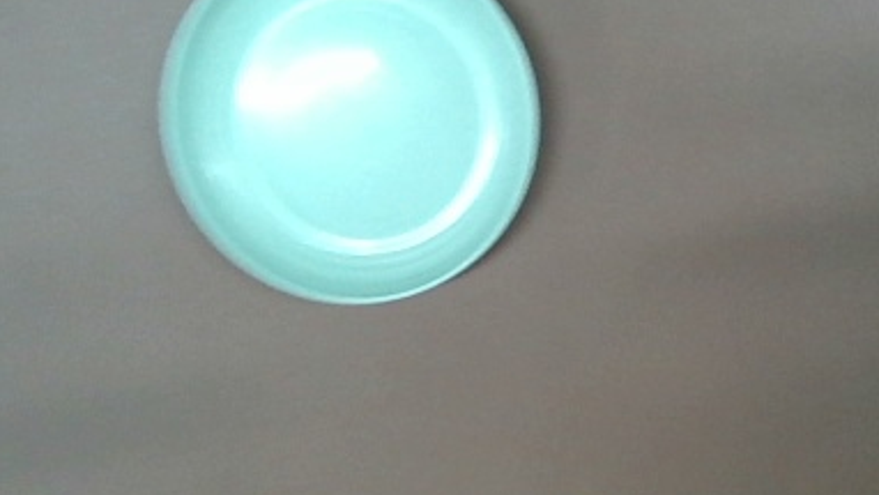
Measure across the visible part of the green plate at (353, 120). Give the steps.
Real size ≈ 20.4 cm
Edges: (159, 117), (539, 117)
Size in pixels = 539 - 159 = 380 px
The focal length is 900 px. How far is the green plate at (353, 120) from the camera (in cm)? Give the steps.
Depth = focal length × real size / size in pixels = 900 × 20.4 / 380 = 48.3 cm
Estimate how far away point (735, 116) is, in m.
0.504
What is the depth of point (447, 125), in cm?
49.9
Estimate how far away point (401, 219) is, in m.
0.509
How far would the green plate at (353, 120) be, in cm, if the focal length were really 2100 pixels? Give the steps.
Depth = focal length × real size / size in pixels = 2100 × 20.4 / 380 = 112.7 cm
